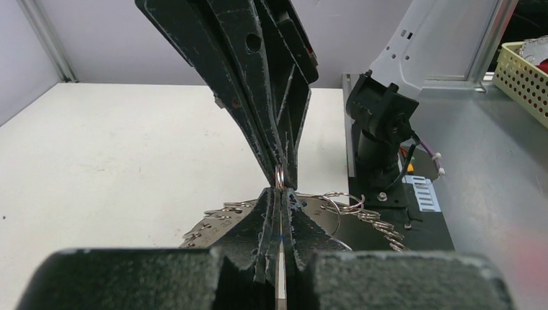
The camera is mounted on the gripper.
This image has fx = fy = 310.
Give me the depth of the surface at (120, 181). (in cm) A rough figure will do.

51cm

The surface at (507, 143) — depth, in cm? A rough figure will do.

53cm

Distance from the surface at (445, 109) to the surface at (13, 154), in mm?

829mm

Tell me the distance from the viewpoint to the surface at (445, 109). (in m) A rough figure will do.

0.62m

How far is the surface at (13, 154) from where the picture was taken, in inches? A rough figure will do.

23in

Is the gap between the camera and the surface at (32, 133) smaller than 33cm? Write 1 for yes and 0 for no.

0

